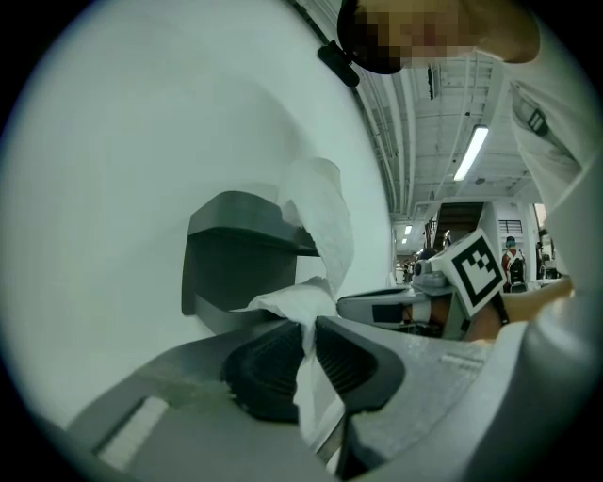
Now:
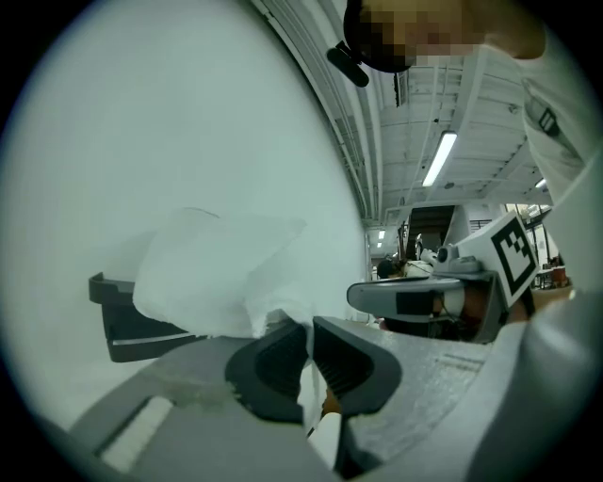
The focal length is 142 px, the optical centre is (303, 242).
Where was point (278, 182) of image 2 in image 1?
[341, 163]
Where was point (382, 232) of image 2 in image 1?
[408, 228]
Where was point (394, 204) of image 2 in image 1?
[423, 198]
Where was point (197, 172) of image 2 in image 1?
[292, 137]
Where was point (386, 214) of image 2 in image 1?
[415, 208]
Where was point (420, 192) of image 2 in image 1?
[450, 187]
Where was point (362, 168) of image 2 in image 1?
[394, 159]
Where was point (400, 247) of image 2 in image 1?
[427, 244]
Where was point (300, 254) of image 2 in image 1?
[356, 236]
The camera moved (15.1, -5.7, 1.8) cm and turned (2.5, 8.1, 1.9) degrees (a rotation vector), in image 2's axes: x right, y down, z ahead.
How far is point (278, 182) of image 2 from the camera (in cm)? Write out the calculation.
Match in image 1: (341, 163)
Lens distortion: too large to triangulate
Estimated depth: about 48.0 cm
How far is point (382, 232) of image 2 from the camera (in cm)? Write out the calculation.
Match in image 1: (408, 228)
Lens distortion: too large to triangulate
Estimated depth: about 461.8 cm
